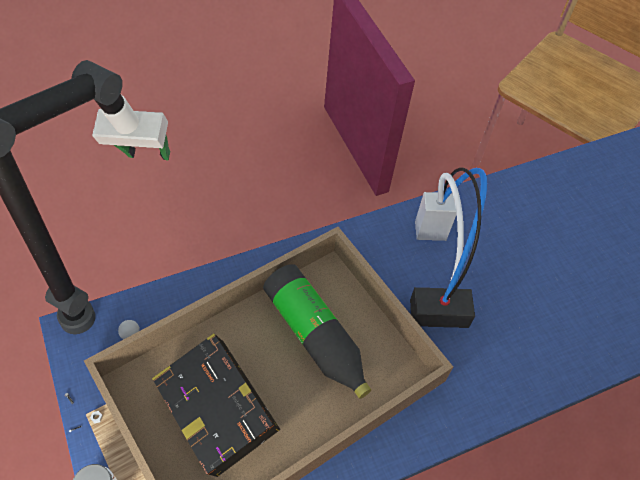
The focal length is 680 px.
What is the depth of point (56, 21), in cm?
300.2
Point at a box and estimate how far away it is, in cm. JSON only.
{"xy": [215, 405], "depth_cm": 126.0}
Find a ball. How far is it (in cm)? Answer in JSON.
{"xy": [128, 329], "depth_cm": 138.0}
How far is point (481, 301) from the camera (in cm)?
151.5
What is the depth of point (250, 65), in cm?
292.0
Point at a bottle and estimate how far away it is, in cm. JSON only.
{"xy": [317, 328], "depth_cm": 135.4}
